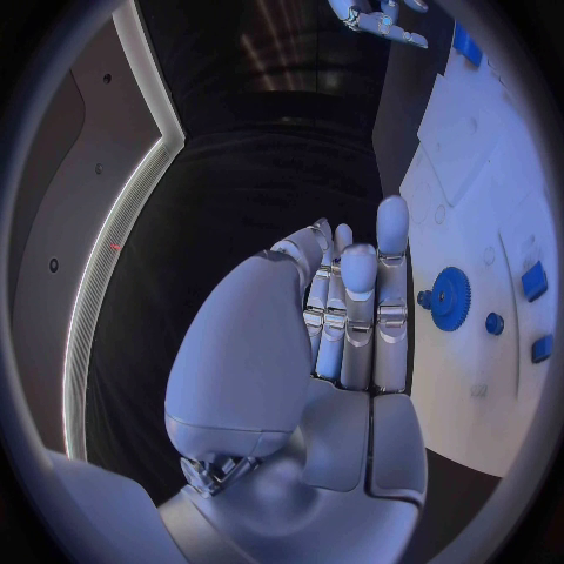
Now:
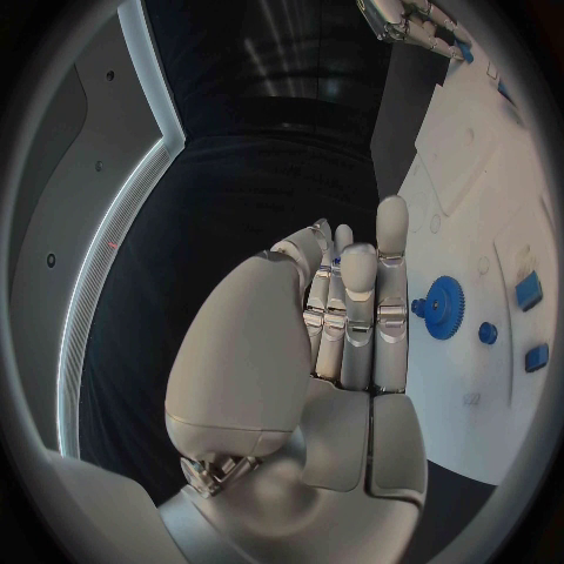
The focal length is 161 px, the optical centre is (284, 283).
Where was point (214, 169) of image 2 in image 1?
[214, 166]
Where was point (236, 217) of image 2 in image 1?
[238, 214]
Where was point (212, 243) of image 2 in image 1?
[214, 240]
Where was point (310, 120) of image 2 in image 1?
[310, 113]
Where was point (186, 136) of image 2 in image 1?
[185, 135]
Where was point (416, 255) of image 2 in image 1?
[421, 246]
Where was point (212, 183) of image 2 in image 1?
[212, 180]
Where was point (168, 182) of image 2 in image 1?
[168, 181]
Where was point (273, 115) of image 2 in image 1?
[272, 110]
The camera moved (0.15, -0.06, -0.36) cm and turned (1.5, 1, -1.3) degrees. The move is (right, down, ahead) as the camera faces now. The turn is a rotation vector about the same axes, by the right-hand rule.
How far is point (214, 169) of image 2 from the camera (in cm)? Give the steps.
In image 1: (214, 166)
Lens distortion: too large to triangulate
Depth by eye ≈ 92.4 cm
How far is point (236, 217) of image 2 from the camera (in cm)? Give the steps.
In image 1: (238, 214)
Lens distortion: too large to triangulate
Depth by eye ≈ 77.9 cm
